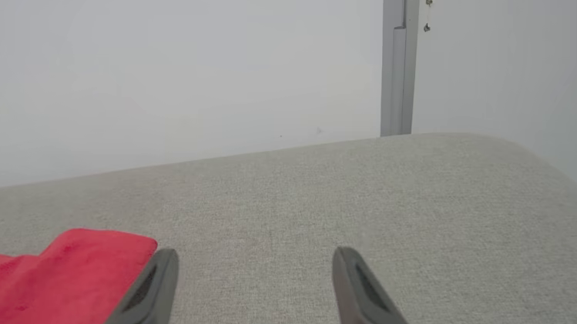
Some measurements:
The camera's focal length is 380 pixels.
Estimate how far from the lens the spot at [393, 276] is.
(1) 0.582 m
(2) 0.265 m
2
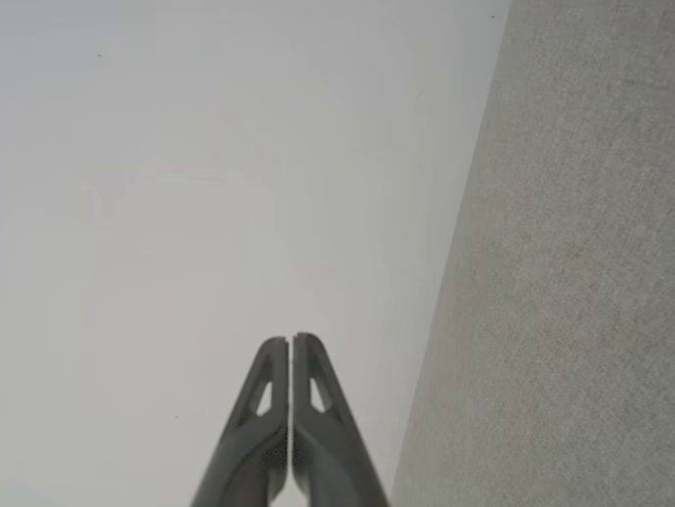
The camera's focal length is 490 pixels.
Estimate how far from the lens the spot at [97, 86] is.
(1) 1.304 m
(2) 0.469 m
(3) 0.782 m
2
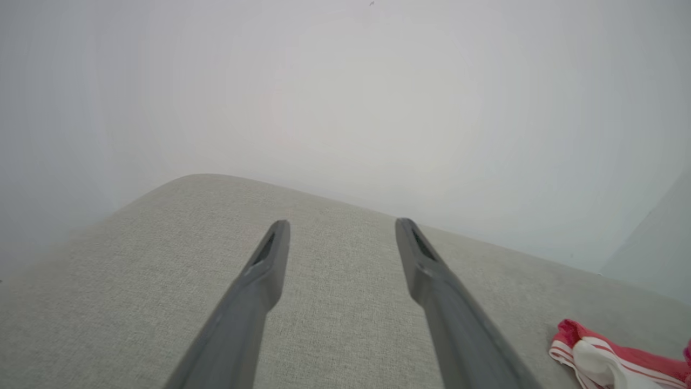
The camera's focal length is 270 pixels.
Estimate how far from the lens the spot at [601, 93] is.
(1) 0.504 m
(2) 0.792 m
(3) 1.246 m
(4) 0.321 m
1
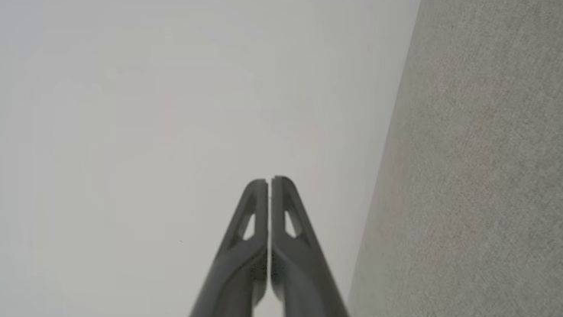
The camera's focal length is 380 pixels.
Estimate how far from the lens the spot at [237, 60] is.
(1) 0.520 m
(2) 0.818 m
1
